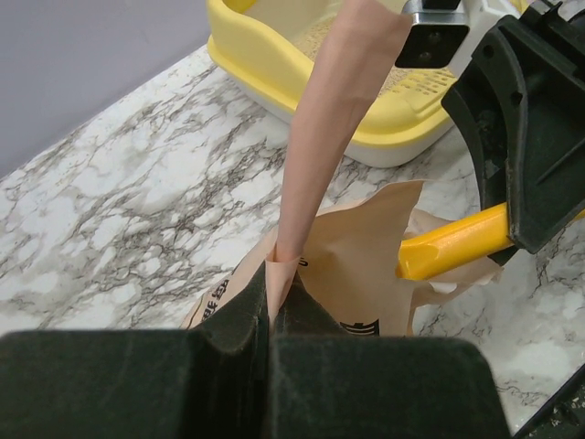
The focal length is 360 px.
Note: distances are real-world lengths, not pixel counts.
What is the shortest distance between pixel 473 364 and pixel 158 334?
0.097 ft

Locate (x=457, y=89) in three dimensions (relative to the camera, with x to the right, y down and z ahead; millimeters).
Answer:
(108, -90, 237)

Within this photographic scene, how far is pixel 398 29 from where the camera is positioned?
3.02 inches

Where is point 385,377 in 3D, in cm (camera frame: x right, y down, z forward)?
(0.8, 1.4, 3.1)

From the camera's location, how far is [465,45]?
240 millimetres

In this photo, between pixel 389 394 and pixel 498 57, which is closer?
pixel 389 394

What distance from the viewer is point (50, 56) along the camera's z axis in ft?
1.776

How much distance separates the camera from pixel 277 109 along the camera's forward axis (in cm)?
46.5

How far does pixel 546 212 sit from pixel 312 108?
0.156 meters

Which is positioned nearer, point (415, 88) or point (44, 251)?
point (415, 88)

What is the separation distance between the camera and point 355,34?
76mm

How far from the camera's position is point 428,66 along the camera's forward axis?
261 mm

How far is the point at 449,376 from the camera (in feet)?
0.103

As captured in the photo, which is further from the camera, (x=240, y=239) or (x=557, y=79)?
(x=240, y=239)

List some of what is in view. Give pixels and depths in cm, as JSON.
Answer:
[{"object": "scoop", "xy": [452, 242], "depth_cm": 18.3}, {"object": "litter box", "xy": [265, 55], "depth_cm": 39.3}]

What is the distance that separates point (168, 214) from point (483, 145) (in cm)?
38.1

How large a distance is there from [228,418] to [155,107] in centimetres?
62.6

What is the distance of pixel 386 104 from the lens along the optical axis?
34.4 centimetres
